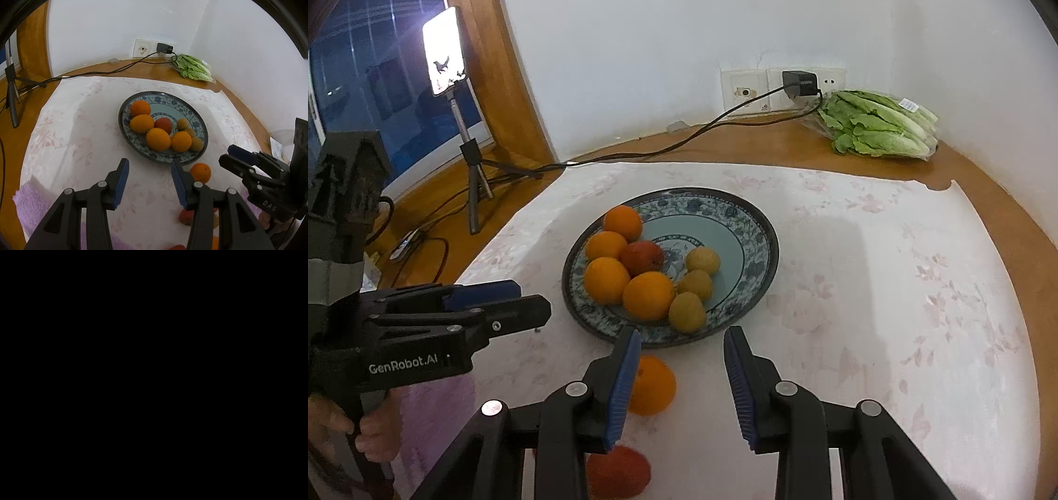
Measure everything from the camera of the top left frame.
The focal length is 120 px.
z offset the blue patterned plate located at (200, 119) from the red fruit located at (185, 216) (centimetres): 12.8
the white floral cloth located at (77, 134) distance from lens (centimetres): 17.2
sensor-to-spot at pixel (113, 214) distance (centimetres): 11.8
the red fruit located at (185, 216) / the blue patterned plate located at (200, 119) distance (centimetres): 19.6
